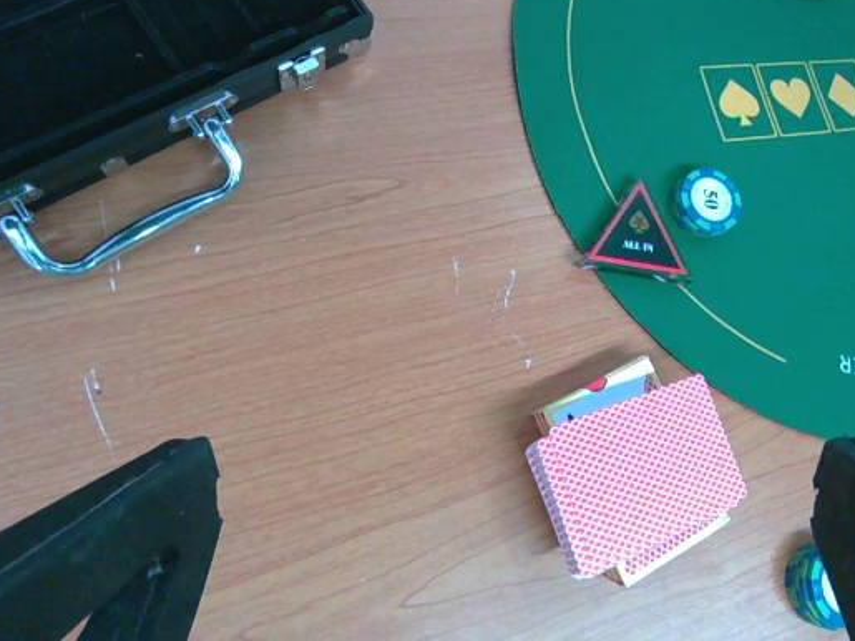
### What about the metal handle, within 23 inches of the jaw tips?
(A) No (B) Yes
B

